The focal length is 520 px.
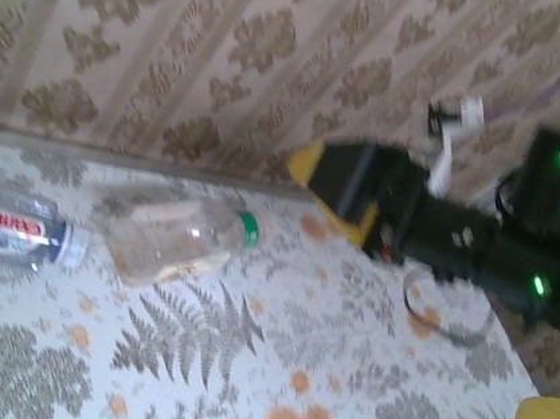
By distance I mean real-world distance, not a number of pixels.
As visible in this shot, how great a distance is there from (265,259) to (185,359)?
0.539 feet

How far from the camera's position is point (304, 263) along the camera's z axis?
59.3cm

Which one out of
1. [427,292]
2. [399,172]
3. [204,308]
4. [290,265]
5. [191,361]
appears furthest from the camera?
[427,292]

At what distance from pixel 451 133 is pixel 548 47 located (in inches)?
12.20

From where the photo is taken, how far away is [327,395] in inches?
19.52

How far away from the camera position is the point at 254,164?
633 millimetres

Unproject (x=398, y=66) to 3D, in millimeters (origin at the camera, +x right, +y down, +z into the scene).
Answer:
(124, -151, 572)

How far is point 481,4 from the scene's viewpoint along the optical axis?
534mm

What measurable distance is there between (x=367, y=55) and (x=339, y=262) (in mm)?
239

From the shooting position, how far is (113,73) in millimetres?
456

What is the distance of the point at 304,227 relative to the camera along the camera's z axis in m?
0.634

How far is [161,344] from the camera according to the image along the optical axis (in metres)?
0.414

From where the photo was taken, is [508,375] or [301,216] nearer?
[301,216]

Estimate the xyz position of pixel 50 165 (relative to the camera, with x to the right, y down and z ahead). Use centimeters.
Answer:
(-20.4, -3.9, 45.1)

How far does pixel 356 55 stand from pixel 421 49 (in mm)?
73

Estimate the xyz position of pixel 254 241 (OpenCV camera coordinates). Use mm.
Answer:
(-25, 30, 500)

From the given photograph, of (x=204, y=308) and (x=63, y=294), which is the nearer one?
(x=63, y=294)

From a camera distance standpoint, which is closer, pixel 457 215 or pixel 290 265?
pixel 457 215

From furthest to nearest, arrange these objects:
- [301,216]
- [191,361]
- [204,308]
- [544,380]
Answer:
[544,380]
[301,216]
[204,308]
[191,361]

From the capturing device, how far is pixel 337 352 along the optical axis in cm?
53.9

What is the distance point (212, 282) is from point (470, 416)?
0.358m

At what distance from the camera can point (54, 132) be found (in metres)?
0.488

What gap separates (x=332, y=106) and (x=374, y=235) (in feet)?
0.732
